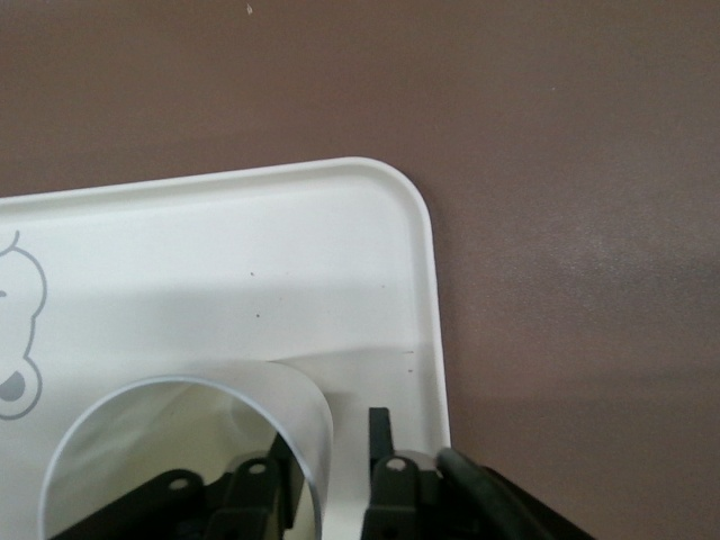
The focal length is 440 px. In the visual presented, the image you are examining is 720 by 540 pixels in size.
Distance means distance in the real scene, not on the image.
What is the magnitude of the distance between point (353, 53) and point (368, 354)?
0.14m

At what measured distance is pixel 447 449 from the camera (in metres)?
0.18

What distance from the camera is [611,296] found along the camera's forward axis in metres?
0.18

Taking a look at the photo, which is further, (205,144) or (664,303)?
(205,144)

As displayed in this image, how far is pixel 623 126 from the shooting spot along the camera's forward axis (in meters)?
0.18

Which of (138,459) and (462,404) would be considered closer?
(138,459)

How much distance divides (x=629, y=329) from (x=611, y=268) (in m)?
0.03

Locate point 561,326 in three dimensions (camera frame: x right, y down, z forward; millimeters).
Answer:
(85, 23, 184)

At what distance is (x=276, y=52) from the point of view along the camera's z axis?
0.20 meters

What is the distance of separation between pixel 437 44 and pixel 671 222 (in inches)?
4.99

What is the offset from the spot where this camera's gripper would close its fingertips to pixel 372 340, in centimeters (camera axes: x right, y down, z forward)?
(1.5, -3.0, 2.4)

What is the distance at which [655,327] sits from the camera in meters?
0.18

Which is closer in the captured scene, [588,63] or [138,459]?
[138,459]

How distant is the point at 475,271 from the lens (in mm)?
188

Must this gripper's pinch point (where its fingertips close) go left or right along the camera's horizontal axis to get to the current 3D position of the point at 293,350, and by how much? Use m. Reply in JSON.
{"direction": "left", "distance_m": 0.020}

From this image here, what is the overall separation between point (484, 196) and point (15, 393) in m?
0.23

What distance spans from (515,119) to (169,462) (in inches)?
7.75

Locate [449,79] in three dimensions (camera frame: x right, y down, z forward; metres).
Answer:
(0.039, -0.086, 0.193)

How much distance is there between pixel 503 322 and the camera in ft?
0.61

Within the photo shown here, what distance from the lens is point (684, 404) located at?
0.18 m

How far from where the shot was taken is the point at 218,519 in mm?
90

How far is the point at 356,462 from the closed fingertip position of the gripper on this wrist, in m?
0.03

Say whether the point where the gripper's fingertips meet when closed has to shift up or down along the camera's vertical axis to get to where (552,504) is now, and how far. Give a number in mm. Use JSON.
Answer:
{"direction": "down", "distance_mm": 38}

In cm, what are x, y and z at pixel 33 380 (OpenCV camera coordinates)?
(-15.4, 5.1, 20.2)

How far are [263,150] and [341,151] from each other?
0.118 feet
